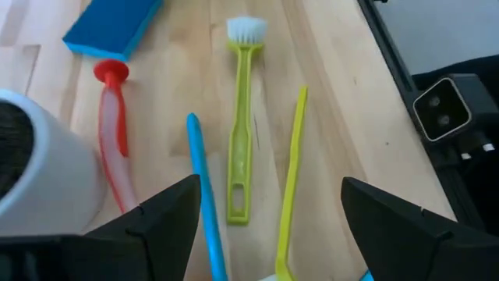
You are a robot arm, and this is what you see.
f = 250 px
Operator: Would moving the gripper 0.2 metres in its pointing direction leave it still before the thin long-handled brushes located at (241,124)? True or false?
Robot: False
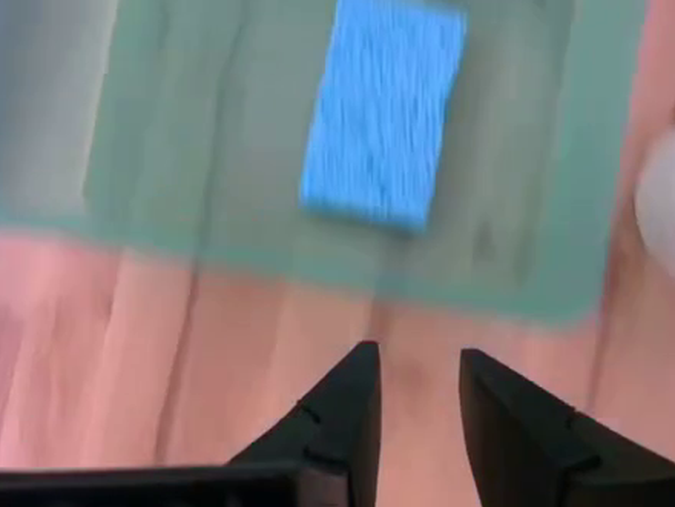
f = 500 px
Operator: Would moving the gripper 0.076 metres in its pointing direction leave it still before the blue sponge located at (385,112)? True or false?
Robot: True
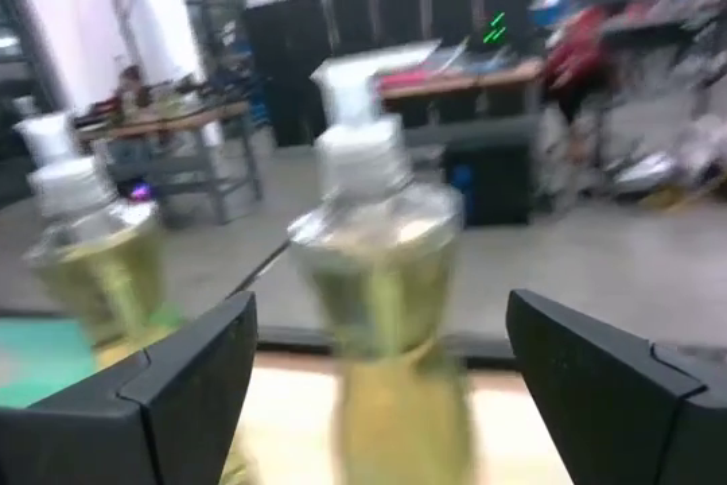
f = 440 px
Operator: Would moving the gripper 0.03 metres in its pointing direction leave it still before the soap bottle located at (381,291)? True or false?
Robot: True
